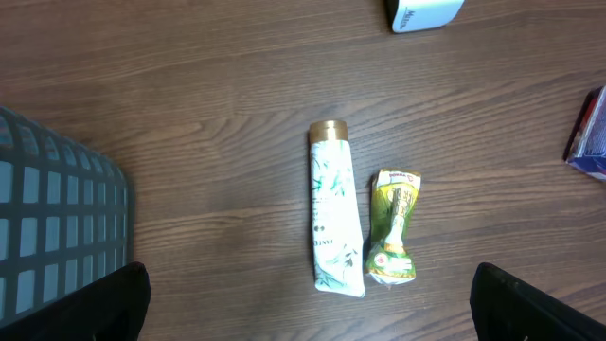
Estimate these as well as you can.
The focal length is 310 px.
Along the viewing direction, how far away is point [134, 41]?

17.0 inches

Could you estimate how far point [188, 274] is from the camera?

15.5 inches

I need the actual distance from point [56, 69] to point [134, 41], not the on-screen one.

4.5 inches

Check whether the distance from the camera to point [223, 286] exceeds 8 inches.

yes

Let me check the distance from point [356, 170] to point [294, 192].

3.5 inches

Report the depth value at point [445, 15].

16.2 inches

how far between point [445, 15] and point [223, 286]

18.2 inches

What's the camera depth reading for point [56, 69]?

16.7 inches

